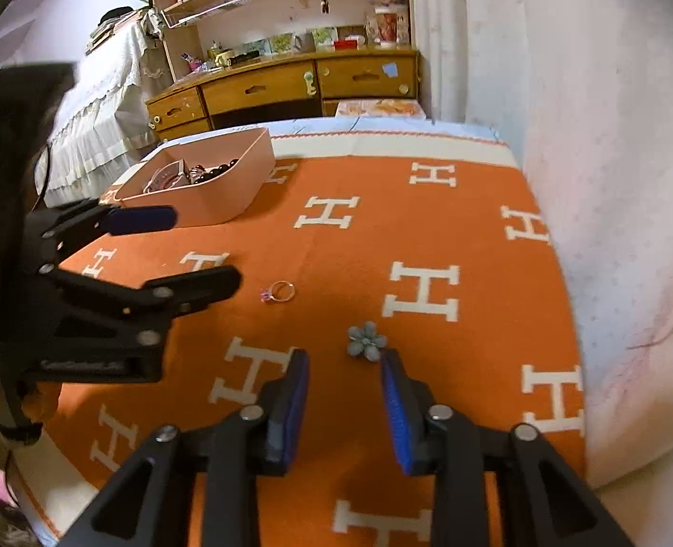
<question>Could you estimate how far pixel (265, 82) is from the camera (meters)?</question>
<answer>0.888 m</answer>
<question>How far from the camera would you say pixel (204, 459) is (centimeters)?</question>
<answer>6.2 cm</answer>
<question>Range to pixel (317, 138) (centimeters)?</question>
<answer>36.3 cm</answer>
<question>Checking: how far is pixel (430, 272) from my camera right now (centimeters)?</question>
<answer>18.7 cm</answer>
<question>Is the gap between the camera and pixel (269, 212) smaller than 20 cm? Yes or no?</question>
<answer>no</answer>
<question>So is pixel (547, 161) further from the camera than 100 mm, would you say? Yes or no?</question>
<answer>yes</answer>
